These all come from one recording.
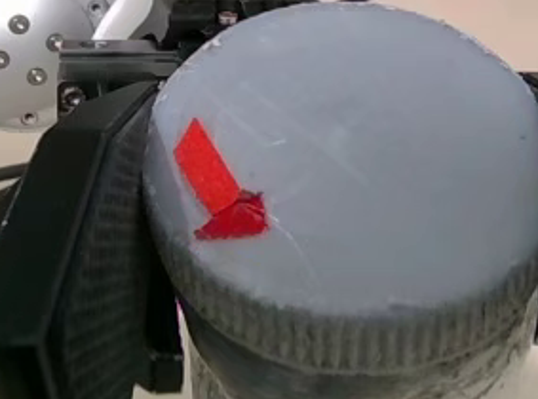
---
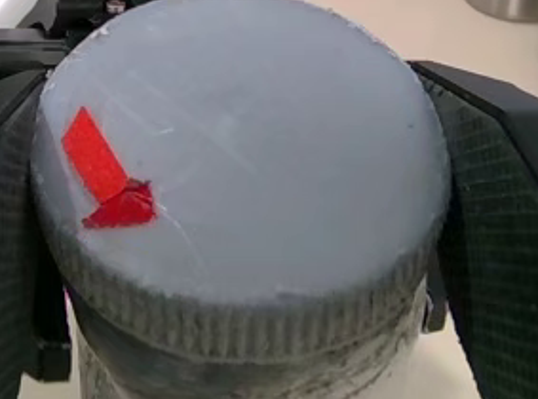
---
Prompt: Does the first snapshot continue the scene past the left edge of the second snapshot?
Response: yes

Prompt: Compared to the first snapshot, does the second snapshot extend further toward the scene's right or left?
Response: right

